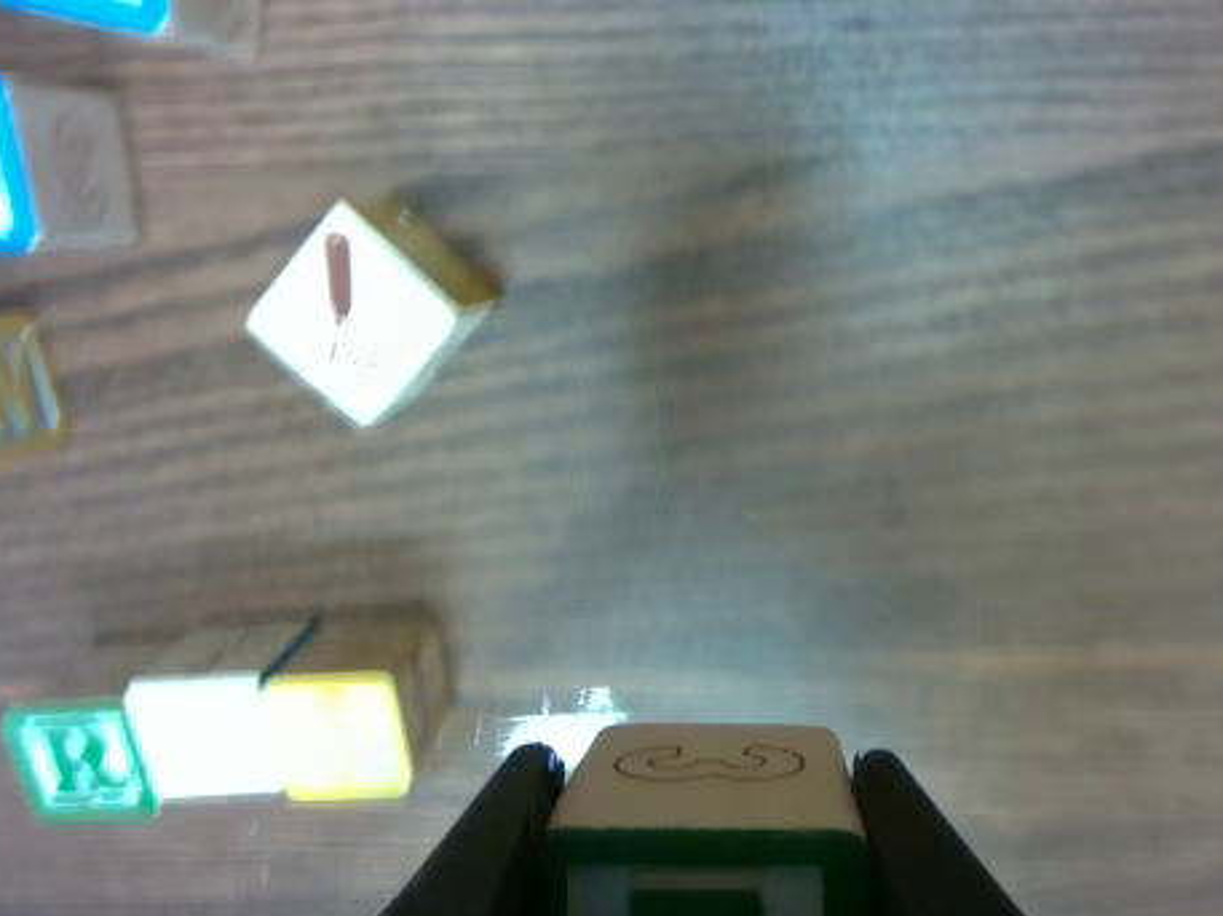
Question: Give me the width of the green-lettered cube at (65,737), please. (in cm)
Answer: 2.9 centimeters

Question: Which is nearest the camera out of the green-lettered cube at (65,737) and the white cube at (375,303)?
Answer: the white cube

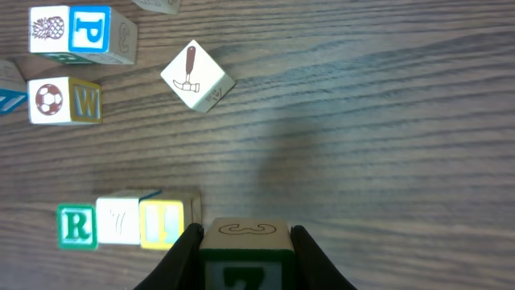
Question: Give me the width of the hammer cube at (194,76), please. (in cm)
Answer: 3.7 centimeters

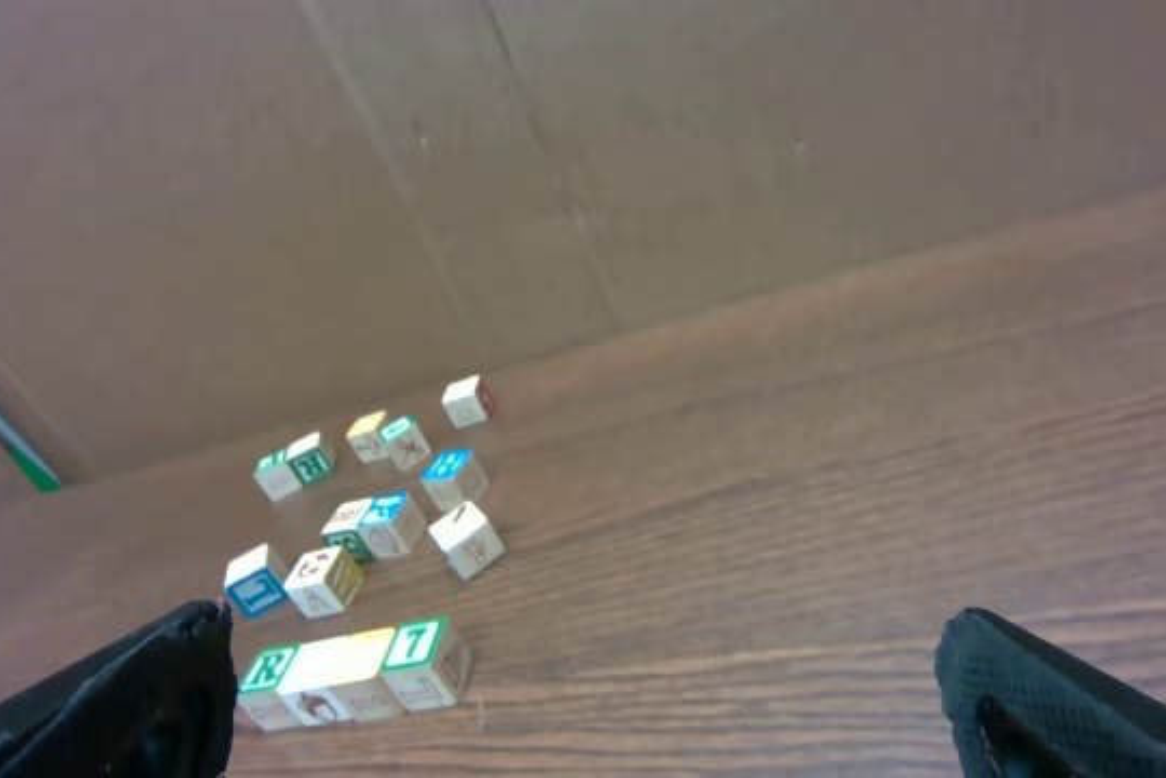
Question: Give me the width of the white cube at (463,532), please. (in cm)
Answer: 2.9 centimeters

